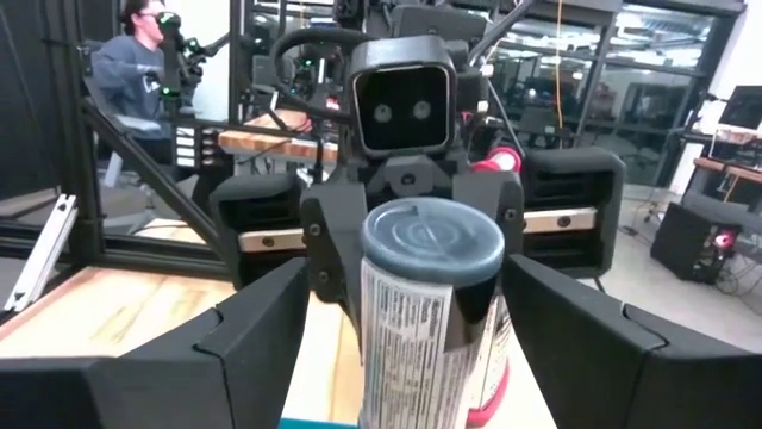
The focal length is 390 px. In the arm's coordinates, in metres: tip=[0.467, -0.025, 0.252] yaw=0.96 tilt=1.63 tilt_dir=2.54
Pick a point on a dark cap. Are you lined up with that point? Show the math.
Dark cap: pixel (431, 243)
Where the gripper would land if it went straight down: (417, 277)
Gap right in the picture ≈ -0.001 m
Gap up in the picture ≈ -0.021 m, ignoring height (the point only appears above the landing spot because of the viewpoint)
Picture right, in the arm's axes = (cos(yaw), sin(yaw)) = (cos(0.96), sin(0.96)) = (0.574, 0.819)
Picture up, in the arm's axes = (-sin(yaw), cos(yaw)) = (-0.819, 0.574)
Move = gap right × picture right + gap up × picture up = -0.001 × (0.574, 0.819) + (-0.021) × (-0.819, 0.574) = (0.017, -0.013) m
Target = tip + move = (0.467, -0.025) + (0.017, -0.013) = (0.484, -0.038) m
Length of the move = √(0.017² + (-0.013)²) = 0.021 m
Lined up (within 0.02 m)? 0.021 ≥ 0.02, so no
